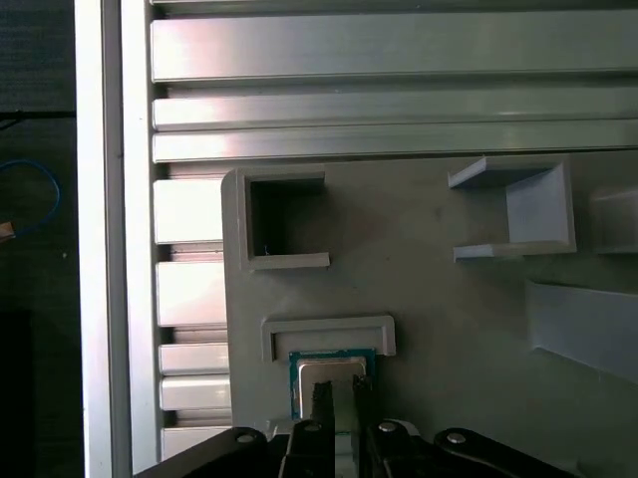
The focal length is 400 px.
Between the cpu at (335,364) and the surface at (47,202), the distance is 115.3 centimetres.
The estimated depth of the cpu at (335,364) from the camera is 17.0 centimetres.
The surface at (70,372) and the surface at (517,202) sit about 117.3 centimetres from each other.
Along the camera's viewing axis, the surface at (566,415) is 18.5 centimetres out.
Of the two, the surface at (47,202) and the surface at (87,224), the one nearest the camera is the surface at (87,224).
